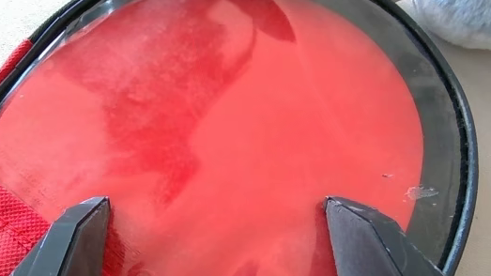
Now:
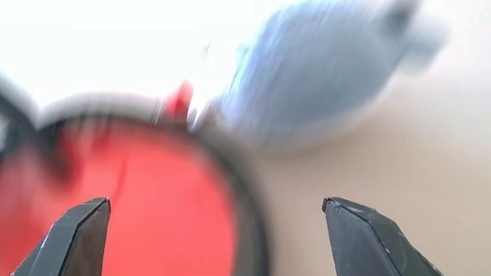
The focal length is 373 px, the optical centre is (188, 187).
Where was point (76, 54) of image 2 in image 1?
out of view
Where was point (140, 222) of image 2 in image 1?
[297, 76]
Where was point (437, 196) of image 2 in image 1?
out of view
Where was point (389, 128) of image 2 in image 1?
out of view
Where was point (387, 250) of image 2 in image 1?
on the gripper
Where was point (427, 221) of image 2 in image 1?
out of view
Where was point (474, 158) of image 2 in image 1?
out of view
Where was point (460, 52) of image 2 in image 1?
out of view
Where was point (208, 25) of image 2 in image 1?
out of view
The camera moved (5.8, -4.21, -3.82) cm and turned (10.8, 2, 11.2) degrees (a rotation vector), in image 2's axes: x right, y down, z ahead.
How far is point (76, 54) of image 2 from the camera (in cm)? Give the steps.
Same point in image 1: out of view, so can't triangulate
Depth ≈ 29.5 cm
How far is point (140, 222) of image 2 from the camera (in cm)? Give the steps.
Same point in image 1: (297, 76)
Lens distortion: small
Without the rotation = (297, 76) rotated by (-10.8, -2, -11.2) degrees = (263, 133)
Parallax in x = 263 − 140 = 123 px
Pixels from centre = 263 − 188 = 75 px
Depth = (focal length × move right − pixels from centre × move ahead) / parallax = (373 × 5.8 − 75 × (-3.82)) / 123 = (2163.4 − (-286.5)) / 123 = 2449.9 / 123 = 19.9 cm
